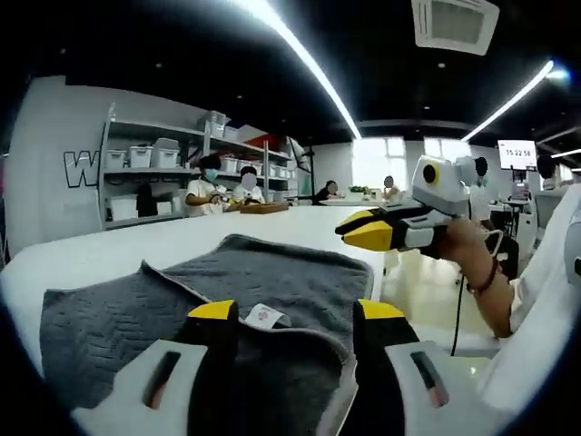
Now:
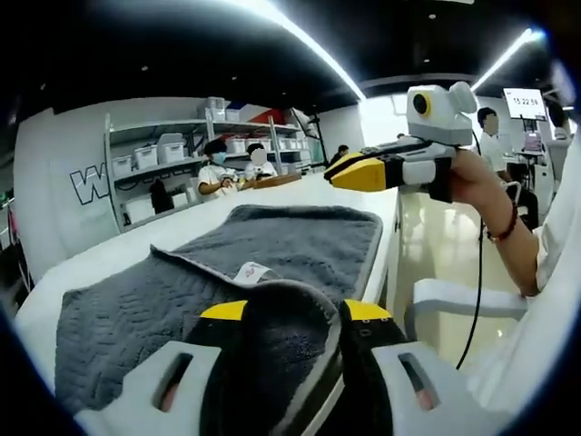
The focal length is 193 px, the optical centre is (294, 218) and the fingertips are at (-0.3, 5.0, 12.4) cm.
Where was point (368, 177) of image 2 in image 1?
[377, 239]
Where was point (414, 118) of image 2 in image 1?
[421, 185]
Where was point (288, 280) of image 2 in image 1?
[305, 328]
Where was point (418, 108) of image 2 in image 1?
[427, 177]
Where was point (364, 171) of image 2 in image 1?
[375, 234]
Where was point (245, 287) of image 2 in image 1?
[261, 330]
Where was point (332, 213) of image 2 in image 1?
[327, 258]
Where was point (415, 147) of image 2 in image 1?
[417, 212]
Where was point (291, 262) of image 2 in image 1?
[295, 304]
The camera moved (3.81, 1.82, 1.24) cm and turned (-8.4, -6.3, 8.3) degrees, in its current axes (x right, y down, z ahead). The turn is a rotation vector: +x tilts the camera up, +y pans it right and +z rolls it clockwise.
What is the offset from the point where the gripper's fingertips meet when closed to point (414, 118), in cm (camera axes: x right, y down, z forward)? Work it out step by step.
In image 1: (421, 185)
Lens distortion: too large to triangulate
Depth by eye ≈ 16.1 cm
Right of the camera ≈ 13.3 cm
Down from the camera ≈ -11.1 cm
From the fingertips = (right, down, depth) - fingertips = (13.3, -11.1, 16.1) - (-0.3, 5.0, 12.4) = (13.6, -16.1, 3.7) cm
Would the fingertips close on that exact spot? no
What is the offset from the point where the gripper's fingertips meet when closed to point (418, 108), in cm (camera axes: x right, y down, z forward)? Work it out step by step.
In image 1: (427, 177)
Lens distortion: too large to triangulate
Depth by eye ≈ 14.3 cm
Right of the camera ≈ 12.9 cm
Down from the camera ≈ -11.4 cm
From the fingertips = (right, down, depth) - fingertips = (12.9, -11.4, 14.3) - (-0.3, 5.0, 12.4) = (13.2, -16.4, 1.9) cm
Would the fingertips close on that exact spot? no
